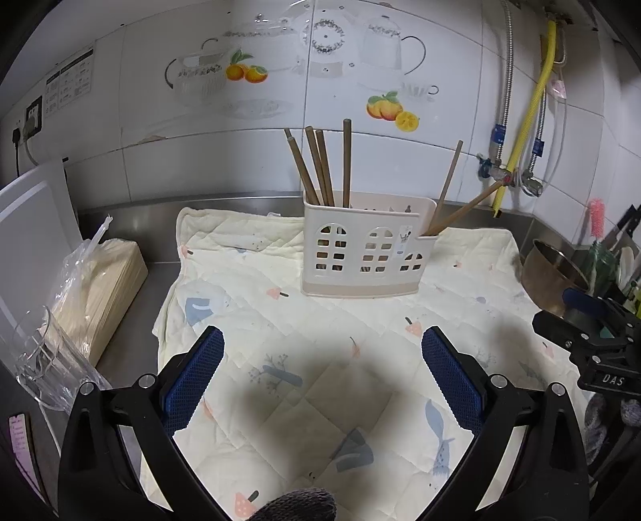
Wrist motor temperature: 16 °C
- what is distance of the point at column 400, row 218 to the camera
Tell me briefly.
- Close to 29.4 centimetres.
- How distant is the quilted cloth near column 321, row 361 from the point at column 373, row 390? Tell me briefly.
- Best guess: 6.9 centimetres.
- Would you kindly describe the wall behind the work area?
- It is covered in white tiles, some decorated with pictures of fruit and kitchenware.
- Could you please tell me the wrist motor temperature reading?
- 16 °C
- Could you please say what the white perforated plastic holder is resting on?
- It is resting on a cream quilted cloth with a printed pattern.
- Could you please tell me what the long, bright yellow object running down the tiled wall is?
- It appears to be a yellow hose or pipe.
